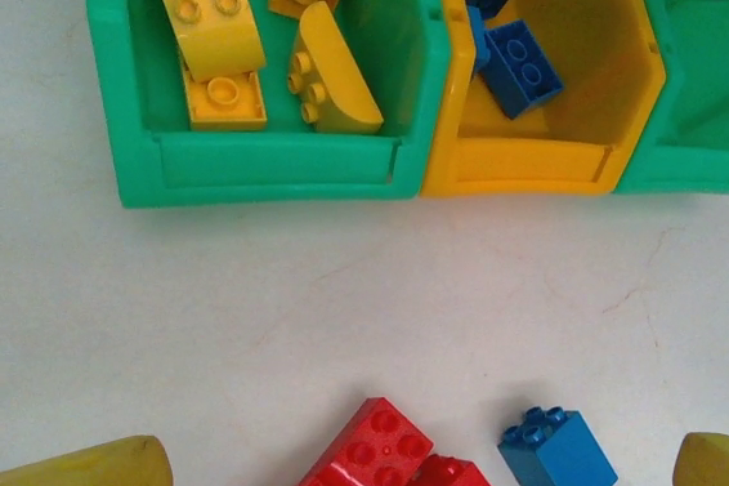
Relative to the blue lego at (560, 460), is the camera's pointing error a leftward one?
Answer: yes
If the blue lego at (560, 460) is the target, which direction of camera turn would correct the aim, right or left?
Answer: right
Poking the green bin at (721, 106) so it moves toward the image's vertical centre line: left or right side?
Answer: right
